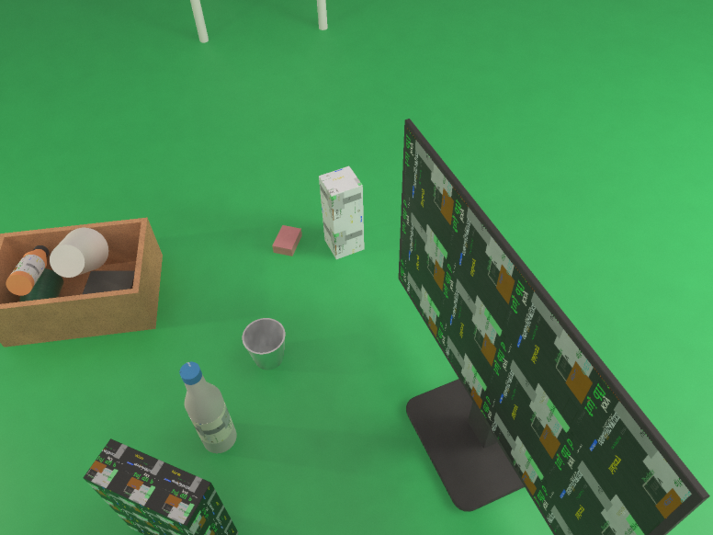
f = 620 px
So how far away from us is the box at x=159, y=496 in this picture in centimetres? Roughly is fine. Roughly 82 centimeters.
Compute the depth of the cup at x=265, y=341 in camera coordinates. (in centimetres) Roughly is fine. Roughly 121 centimeters.
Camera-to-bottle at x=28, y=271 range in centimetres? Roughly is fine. Roughly 118 centimeters.
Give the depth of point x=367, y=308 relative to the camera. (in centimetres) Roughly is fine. Roughly 128 centimeters.
